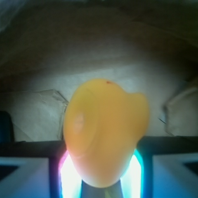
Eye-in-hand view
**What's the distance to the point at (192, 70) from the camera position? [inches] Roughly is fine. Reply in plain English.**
Along the camera's viewing axis, the point at (192, 70) is 5 inches out.

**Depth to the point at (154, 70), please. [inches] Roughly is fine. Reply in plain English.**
Measured from the camera, the point at (154, 70) is 6 inches away.

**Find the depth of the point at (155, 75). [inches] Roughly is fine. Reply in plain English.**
Along the camera's viewing axis, the point at (155, 75) is 6 inches out.

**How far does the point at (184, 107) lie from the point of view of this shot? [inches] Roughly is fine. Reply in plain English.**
Measured from the camera, the point at (184, 107) is 5 inches away.

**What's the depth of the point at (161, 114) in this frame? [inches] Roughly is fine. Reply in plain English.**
The point at (161, 114) lies at roughly 6 inches from the camera.

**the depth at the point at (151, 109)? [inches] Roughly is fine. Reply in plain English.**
The point at (151, 109) is at a depth of 6 inches.

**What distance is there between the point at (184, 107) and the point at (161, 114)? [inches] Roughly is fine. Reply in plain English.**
As the crow flies, the point at (184, 107) to the point at (161, 114) is 1 inch.

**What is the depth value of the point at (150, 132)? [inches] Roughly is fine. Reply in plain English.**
In this image, the depth of the point at (150, 132) is roughly 6 inches.

